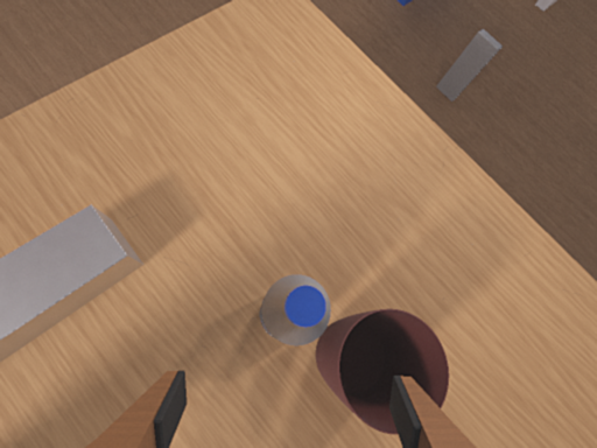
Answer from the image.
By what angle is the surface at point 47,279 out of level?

0°.

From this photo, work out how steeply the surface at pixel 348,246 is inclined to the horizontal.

0°.

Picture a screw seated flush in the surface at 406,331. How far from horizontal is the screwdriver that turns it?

2°.

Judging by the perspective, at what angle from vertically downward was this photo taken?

19°.

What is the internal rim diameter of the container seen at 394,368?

4 inches.

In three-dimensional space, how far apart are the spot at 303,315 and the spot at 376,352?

8 inches.

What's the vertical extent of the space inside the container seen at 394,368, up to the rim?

5 inches.

